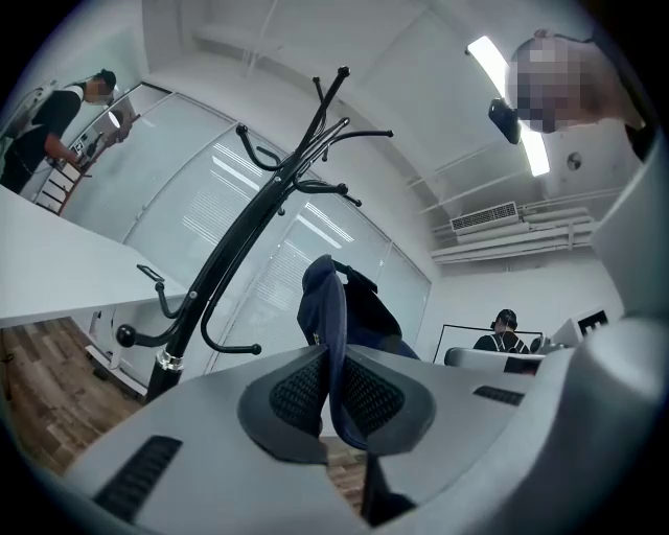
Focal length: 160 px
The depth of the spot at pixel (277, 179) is 0.25 m.
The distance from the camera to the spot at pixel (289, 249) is 1.27 m.
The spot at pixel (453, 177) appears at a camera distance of 1.63 m.
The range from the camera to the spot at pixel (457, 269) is 2.25 m.
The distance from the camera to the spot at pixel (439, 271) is 2.45 m.
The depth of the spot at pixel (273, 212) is 0.26 m.
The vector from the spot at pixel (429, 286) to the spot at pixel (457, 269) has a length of 0.65 m.
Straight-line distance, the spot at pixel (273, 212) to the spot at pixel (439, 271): 2.96 m.
